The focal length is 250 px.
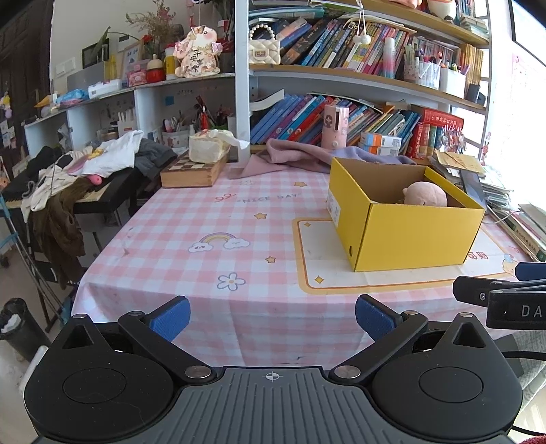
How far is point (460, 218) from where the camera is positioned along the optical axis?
33.0 cm

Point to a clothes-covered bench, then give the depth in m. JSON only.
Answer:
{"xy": [85, 170], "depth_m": 0.632}

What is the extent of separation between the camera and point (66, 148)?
87.0 centimetres

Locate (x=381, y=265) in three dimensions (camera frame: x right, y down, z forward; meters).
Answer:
(0.169, 0.046, 0.374)

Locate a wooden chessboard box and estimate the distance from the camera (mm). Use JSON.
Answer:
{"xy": [191, 172], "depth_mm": 630}

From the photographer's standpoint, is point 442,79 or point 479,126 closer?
point 442,79

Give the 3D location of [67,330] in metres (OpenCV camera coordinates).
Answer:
(-0.077, 0.035, 0.067)

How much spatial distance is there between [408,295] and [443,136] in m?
0.774

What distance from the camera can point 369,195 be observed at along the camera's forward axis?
53.8 cm

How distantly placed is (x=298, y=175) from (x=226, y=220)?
0.310 metres

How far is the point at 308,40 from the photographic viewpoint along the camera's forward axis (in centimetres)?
66.7

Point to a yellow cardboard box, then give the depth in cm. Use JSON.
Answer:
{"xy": [415, 233], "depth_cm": 34.2}

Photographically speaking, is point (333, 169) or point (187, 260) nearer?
point (187, 260)

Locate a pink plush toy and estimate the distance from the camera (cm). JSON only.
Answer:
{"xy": [426, 194], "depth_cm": 40.1}

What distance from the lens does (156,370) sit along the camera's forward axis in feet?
0.185

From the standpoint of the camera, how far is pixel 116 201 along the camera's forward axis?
2.021ft

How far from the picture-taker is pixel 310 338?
1.211 feet

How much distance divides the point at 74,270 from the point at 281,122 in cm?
95.7

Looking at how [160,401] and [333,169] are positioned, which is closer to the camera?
[160,401]

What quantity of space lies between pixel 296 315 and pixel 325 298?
4.6 cm

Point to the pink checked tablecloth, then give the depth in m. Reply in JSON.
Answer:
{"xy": [218, 218], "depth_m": 0.515}

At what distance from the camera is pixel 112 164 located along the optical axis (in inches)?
25.98
